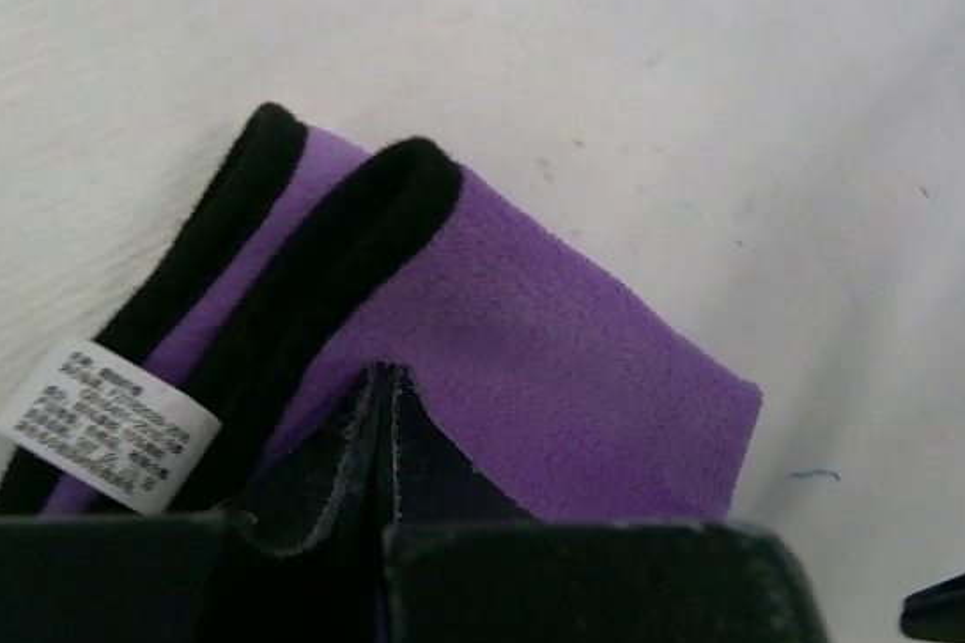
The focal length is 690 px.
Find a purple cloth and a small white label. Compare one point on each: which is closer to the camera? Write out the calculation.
Purple cloth: at (328, 162), depth ≈ 14.9 cm
Small white label: at (94, 415), depth ≈ 12.2 cm
Compare the depths: 12.2 < 14.9
Closer: small white label
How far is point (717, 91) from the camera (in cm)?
23.4
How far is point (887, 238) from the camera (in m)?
0.259
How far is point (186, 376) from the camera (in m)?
0.135
